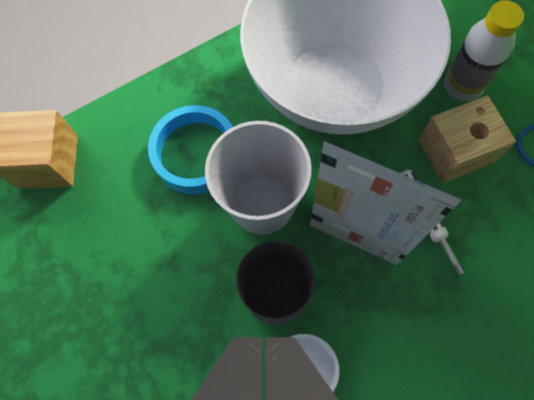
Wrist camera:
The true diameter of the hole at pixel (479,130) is 1.8 centimeters.
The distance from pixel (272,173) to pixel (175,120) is 12.0 centimeters.
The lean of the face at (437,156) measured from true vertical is 0 degrees.
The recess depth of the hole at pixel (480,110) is 0.4 centimeters.
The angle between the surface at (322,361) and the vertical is 90 degrees.
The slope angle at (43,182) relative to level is 90 degrees.
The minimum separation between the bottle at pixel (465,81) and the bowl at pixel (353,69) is 2.3 centimeters.
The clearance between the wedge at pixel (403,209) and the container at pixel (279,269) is 4.0 centimeters.
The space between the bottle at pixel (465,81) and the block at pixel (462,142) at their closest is 2.3 centimeters.
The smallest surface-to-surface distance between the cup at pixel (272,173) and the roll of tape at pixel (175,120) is 1.1 centimeters.
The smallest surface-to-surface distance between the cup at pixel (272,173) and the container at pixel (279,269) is 1.5 centimeters.
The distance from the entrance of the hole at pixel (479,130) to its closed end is 1.7 centimeters.
